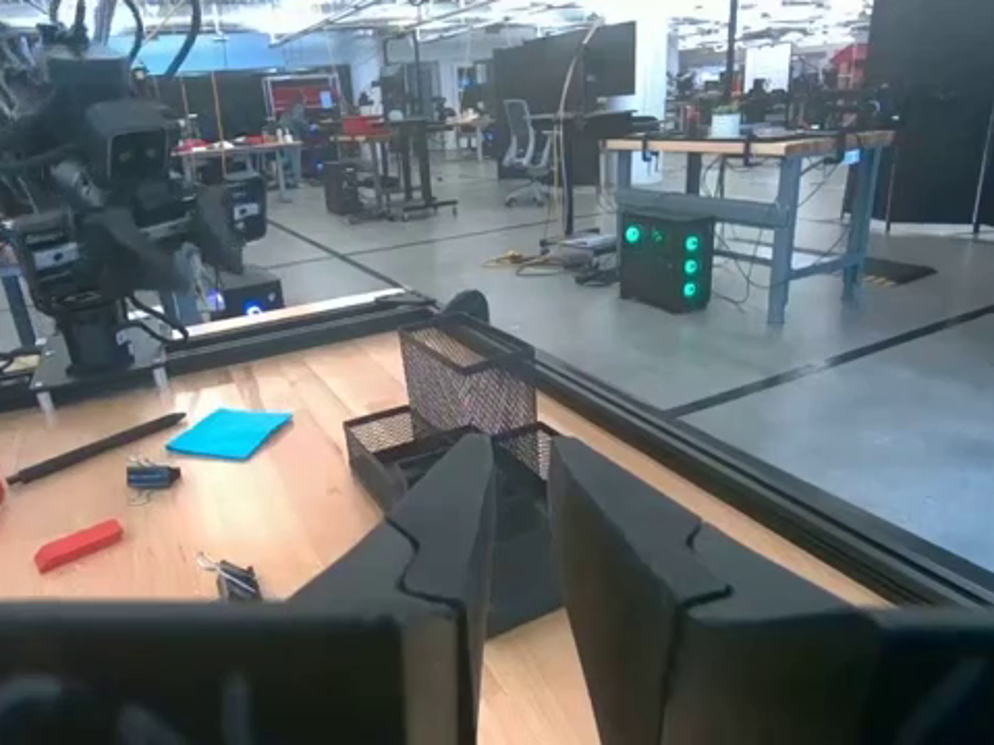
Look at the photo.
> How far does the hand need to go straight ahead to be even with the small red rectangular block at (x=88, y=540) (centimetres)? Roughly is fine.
26
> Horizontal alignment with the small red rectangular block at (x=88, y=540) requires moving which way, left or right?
left
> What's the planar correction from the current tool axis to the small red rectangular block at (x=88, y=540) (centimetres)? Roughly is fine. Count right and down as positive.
(-25, 20)
